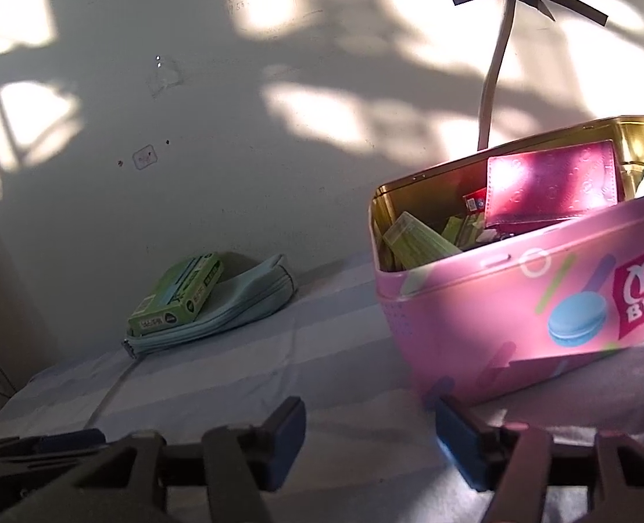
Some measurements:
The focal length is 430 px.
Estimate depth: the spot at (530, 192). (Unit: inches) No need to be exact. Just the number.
11
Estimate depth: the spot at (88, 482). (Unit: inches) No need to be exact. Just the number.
3
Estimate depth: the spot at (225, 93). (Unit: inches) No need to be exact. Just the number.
19
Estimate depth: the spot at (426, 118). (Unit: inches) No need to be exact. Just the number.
18
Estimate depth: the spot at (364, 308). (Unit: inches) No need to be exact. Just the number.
13
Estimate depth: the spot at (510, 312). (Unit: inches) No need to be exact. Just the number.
6
